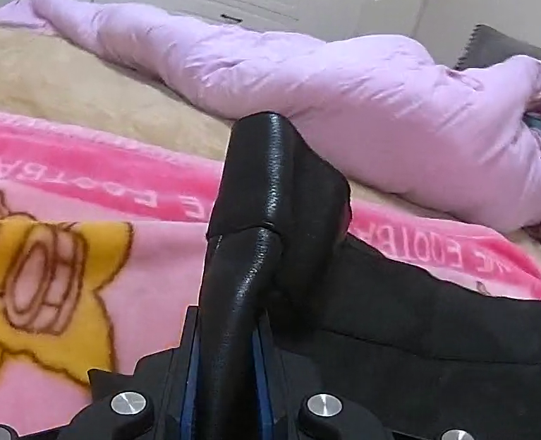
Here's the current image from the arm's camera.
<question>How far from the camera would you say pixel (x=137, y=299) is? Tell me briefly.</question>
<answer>Pixel (x=137, y=299) lies at roughly 30.5 cm from the camera.</answer>
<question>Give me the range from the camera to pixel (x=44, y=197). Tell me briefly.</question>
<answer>Pixel (x=44, y=197) has a depth from the camera of 34.4 cm.</answer>
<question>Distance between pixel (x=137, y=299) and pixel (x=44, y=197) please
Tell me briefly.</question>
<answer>Measured in 3D, the distance from pixel (x=137, y=299) to pixel (x=44, y=197) is 13.3 cm.</answer>
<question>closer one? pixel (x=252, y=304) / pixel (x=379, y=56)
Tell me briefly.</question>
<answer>Comparing pixel (x=252, y=304) and pixel (x=379, y=56), the smaller distance from the camera belongs to pixel (x=252, y=304).</answer>
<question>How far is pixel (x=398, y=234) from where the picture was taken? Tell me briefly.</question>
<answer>Pixel (x=398, y=234) lies at roughly 56.1 cm from the camera.</answer>
